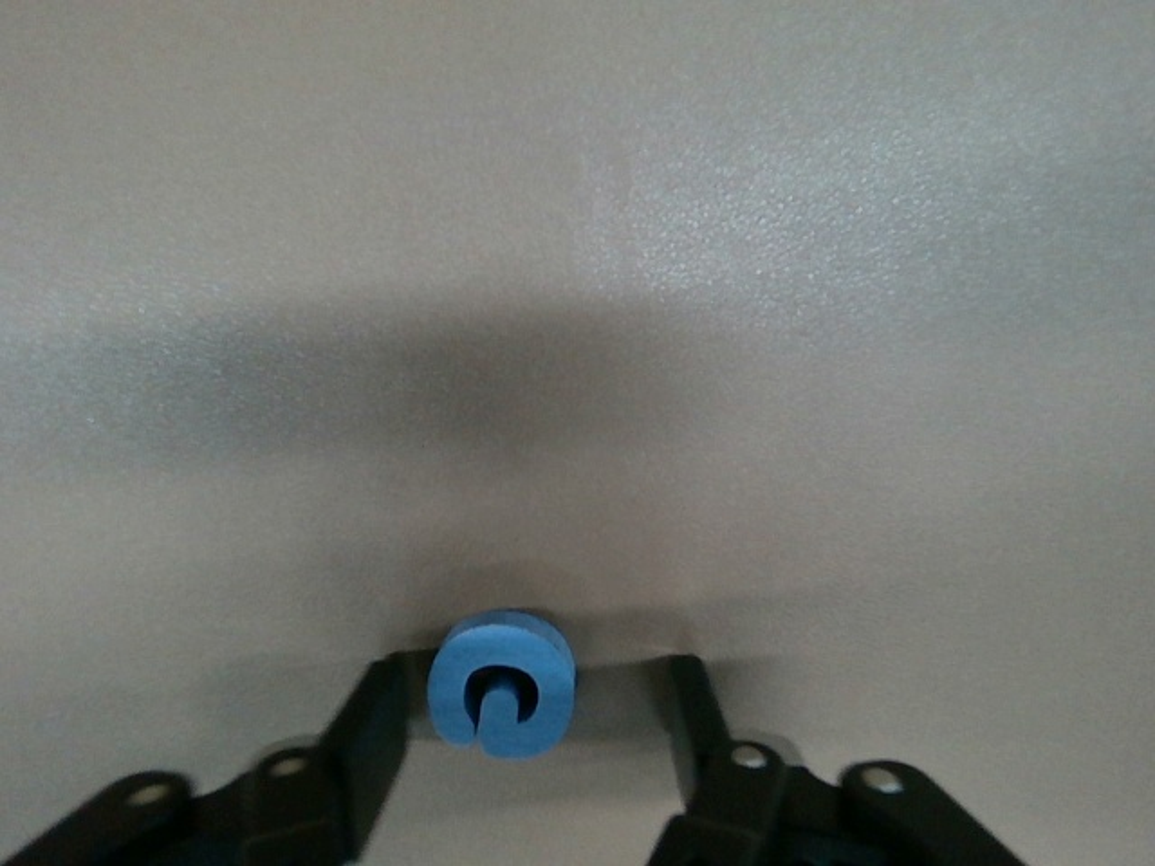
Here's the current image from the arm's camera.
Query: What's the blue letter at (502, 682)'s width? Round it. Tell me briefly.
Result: Side to side, the width of the blue letter at (502, 682) is about 0.03 m.
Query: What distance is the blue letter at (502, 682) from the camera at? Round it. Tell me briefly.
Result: The depth of the blue letter at (502, 682) is 0.15 m.
